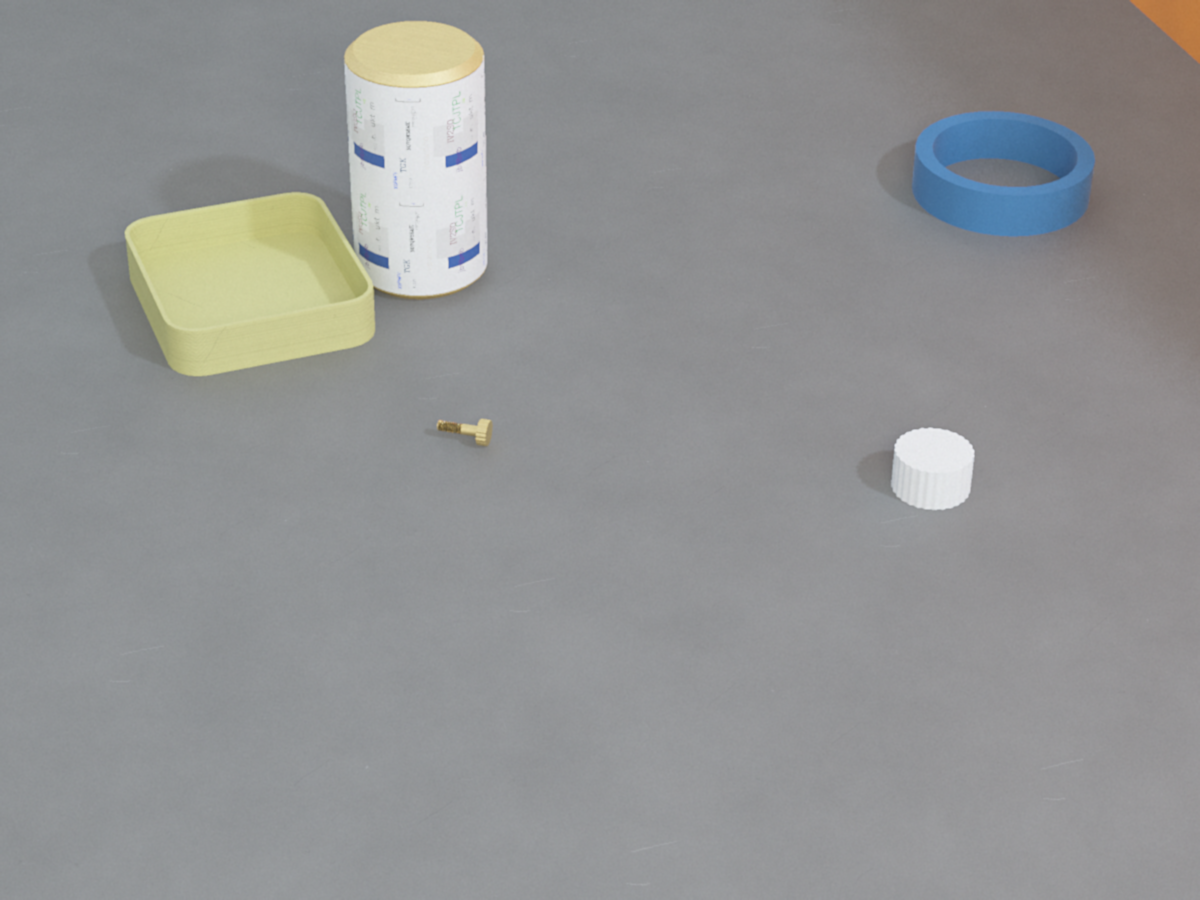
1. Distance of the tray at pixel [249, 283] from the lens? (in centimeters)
124
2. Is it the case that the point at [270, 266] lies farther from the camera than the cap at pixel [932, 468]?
yes
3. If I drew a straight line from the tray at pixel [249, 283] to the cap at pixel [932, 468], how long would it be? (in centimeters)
36
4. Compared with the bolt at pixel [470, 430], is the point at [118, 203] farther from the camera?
yes
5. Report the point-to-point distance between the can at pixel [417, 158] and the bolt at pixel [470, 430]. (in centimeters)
14
